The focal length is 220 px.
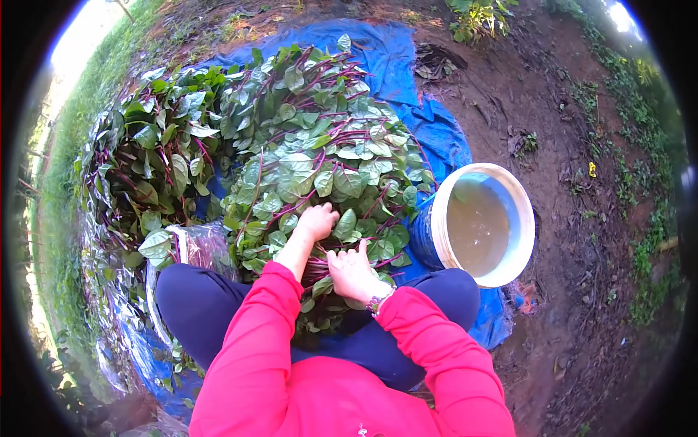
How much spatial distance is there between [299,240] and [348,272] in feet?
0.39

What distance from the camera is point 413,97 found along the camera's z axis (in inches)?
31.38

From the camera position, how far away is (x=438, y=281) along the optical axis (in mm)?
378

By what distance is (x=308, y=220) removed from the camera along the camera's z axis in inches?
19.67

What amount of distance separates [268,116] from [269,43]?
1.939 feet

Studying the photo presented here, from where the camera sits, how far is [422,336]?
29.9cm

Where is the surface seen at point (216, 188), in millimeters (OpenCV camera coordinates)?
(-495, -126, 683)

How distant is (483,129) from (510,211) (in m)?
0.53

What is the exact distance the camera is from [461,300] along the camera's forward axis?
0.35m

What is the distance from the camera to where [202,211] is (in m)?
0.67

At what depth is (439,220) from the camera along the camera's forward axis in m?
0.45

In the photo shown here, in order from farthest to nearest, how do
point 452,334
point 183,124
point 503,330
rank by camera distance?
point 503,330 → point 183,124 → point 452,334

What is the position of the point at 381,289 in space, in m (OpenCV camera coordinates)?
(0.045, 0.108, 0.356)

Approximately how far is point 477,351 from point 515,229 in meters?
0.43

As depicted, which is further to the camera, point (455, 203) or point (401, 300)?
point (455, 203)

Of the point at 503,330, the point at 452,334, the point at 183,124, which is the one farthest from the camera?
the point at 503,330

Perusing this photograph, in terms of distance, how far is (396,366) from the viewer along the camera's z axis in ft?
1.16

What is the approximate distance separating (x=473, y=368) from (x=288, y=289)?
0.31 meters

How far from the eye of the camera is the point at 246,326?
0.24 metres

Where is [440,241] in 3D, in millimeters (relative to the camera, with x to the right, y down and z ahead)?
(182, 38, 451)

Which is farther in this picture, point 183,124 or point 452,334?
point 183,124

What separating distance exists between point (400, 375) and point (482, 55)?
158.9 cm
